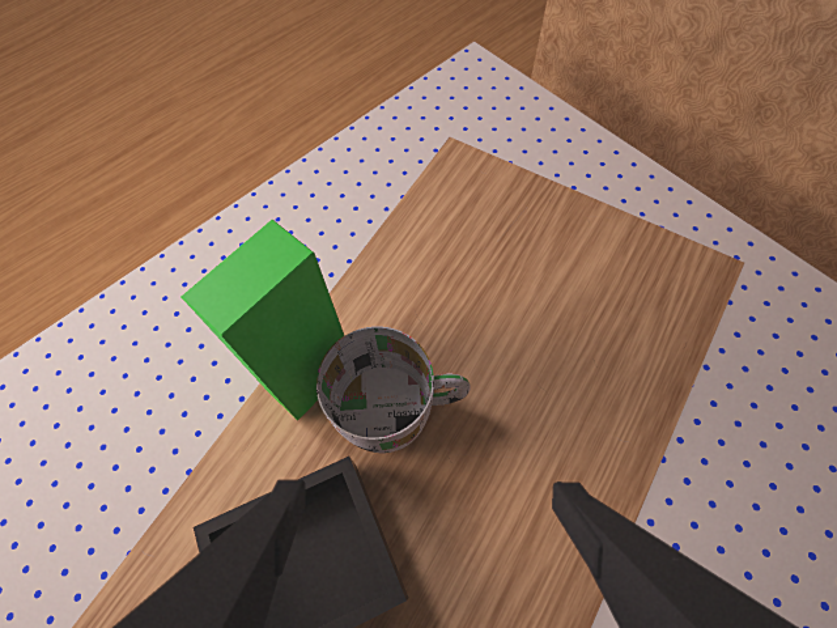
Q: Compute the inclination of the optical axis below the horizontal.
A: 64 degrees.
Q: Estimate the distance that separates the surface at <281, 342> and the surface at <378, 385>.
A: 13.2 centimetres.
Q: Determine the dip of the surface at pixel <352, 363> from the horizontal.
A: 85 degrees.
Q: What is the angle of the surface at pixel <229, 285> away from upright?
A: 90 degrees.
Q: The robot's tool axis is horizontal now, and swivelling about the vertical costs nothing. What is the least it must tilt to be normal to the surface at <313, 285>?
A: 0 degrees.
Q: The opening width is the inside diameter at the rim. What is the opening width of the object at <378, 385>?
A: 8.0 centimetres.
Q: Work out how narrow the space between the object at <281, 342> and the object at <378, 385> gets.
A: 0.5 centimetres.
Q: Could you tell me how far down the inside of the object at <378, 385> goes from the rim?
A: 7.2 centimetres.
